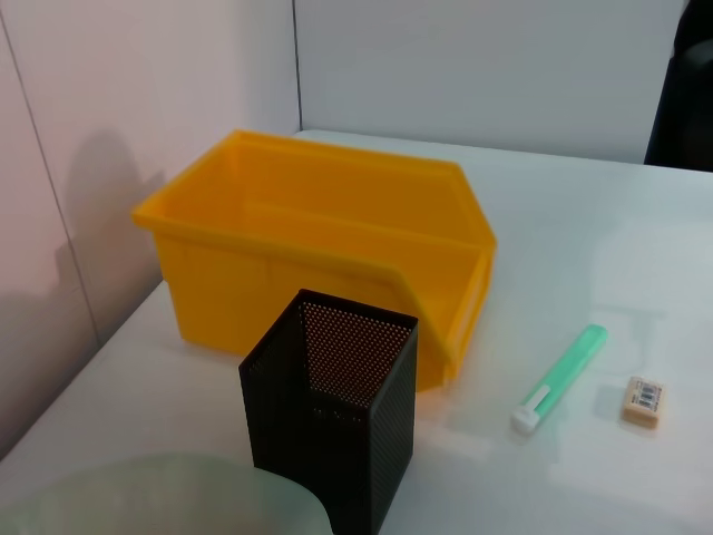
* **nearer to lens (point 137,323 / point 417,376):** Point 417,376.
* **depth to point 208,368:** 49.8 cm.
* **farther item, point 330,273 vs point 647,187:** Point 647,187.
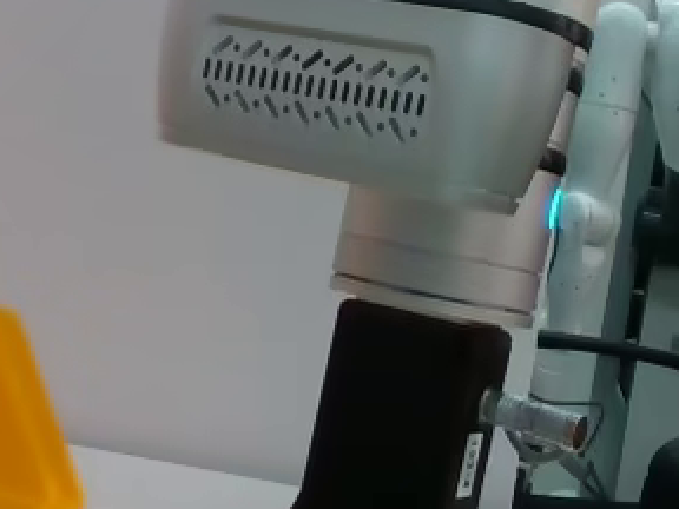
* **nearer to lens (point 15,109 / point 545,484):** Point 15,109.
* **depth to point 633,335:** 256.7 cm.
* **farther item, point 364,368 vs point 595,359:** Point 595,359.
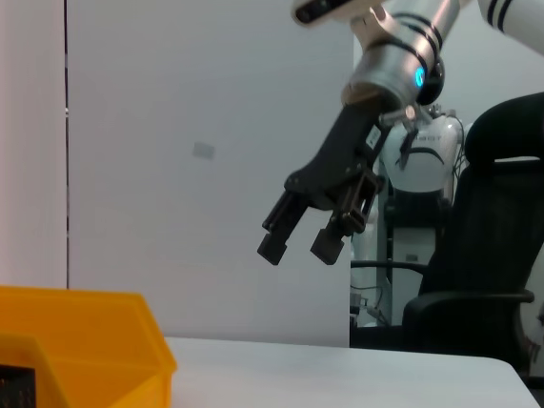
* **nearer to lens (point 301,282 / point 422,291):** Point 301,282.
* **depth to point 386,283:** 248.0 cm.
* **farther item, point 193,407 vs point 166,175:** Point 166,175.
